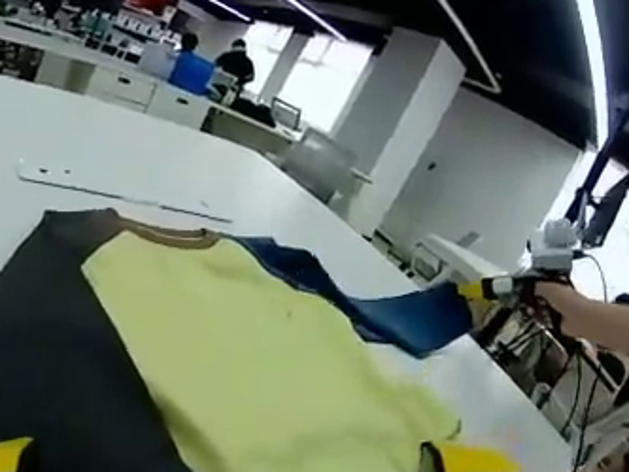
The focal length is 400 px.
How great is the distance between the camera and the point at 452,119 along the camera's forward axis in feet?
16.75

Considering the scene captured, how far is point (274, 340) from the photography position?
314mm

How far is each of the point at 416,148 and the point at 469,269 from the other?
2.82m

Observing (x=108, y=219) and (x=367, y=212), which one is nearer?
(x=108, y=219)

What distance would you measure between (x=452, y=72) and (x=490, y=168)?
127.4cm

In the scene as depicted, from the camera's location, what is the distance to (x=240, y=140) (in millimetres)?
2856

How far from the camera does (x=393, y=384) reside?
1.145 feet

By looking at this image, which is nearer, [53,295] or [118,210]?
[53,295]

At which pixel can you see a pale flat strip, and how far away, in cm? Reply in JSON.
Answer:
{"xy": [114, 187], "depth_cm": 42.2}

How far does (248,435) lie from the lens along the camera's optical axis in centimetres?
18.9

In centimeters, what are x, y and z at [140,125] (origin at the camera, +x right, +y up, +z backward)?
(-36.7, 25.1, -78.9)

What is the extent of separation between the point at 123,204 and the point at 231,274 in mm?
147

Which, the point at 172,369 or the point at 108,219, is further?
the point at 108,219

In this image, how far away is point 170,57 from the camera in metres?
2.47

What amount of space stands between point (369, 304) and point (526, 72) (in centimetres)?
454.7

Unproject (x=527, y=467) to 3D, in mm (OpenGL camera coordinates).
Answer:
(283, -266, -380)

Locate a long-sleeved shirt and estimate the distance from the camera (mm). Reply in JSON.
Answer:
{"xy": [170, 404], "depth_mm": 172}

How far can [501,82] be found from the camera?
4458 millimetres

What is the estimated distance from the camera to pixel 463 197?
4896 millimetres
